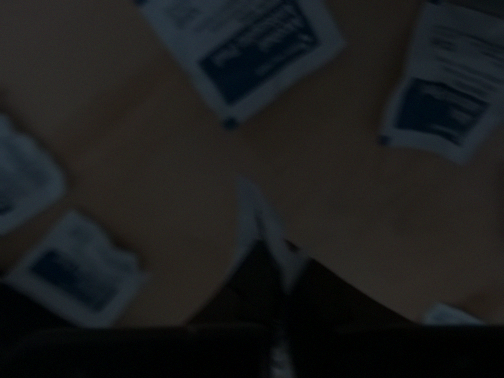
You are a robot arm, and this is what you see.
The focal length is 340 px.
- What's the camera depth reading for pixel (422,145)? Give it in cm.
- 12.9 cm
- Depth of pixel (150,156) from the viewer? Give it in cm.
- 12.3 cm
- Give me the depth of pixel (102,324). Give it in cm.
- 15.8 cm
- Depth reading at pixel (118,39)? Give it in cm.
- 10.4 cm
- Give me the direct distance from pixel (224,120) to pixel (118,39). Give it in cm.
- 4.1 cm
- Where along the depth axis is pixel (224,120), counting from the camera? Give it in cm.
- 11.5 cm
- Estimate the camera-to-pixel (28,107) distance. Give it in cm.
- 11.0 cm
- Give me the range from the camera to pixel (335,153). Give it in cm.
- 13.0 cm
